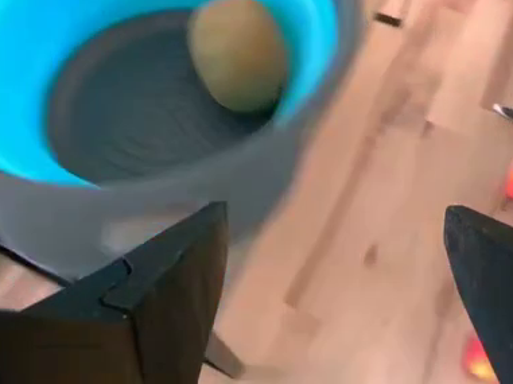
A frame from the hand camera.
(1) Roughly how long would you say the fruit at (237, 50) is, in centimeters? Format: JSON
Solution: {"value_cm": 7}
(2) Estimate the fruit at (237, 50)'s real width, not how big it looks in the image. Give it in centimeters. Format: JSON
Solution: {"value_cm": 5}
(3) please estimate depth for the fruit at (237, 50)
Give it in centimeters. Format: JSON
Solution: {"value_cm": 22}
